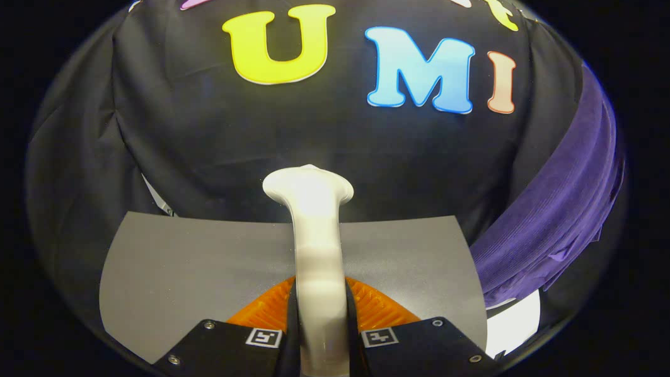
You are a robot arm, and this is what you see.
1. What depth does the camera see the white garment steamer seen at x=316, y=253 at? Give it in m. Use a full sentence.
The white garment steamer seen at x=316, y=253 lies at roughly 0.12 metres from the camera.
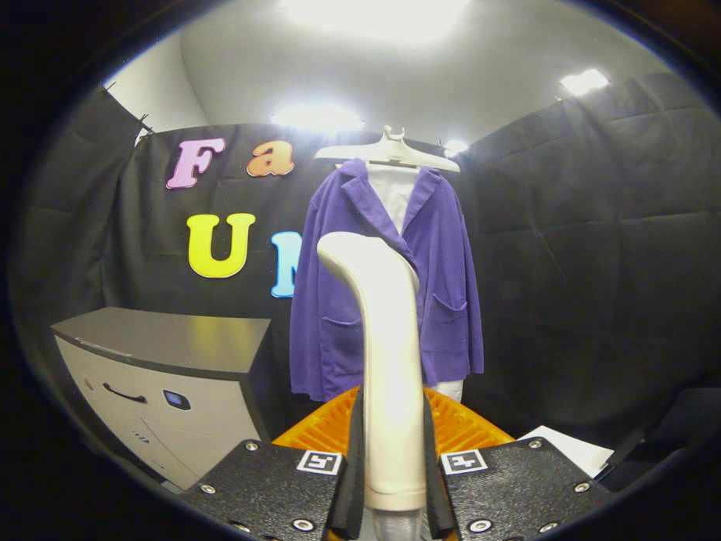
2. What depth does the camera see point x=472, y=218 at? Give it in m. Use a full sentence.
Point x=472, y=218 lies at roughly 1.09 metres from the camera.
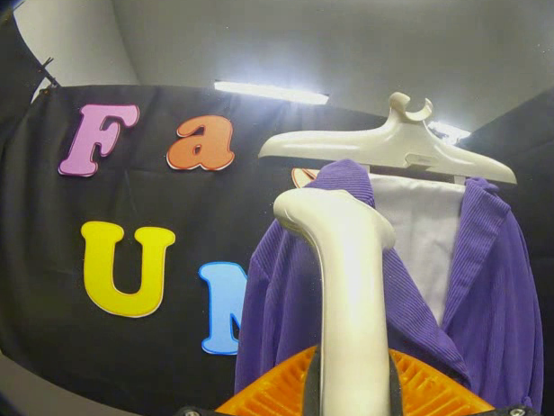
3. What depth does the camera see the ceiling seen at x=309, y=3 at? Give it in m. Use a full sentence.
The ceiling seen at x=309, y=3 lies at roughly 1.51 metres from the camera.
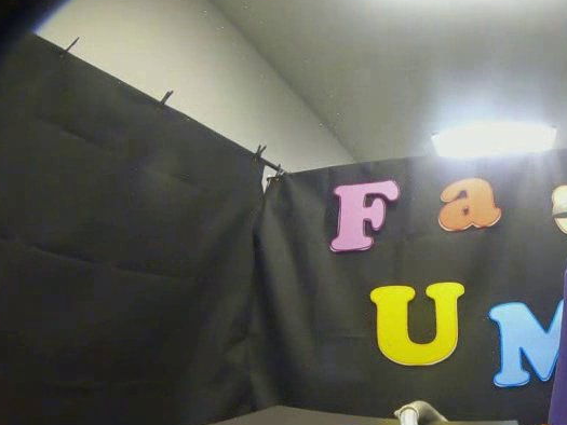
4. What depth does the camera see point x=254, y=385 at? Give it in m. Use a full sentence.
Point x=254, y=385 lies at roughly 1.09 metres from the camera.
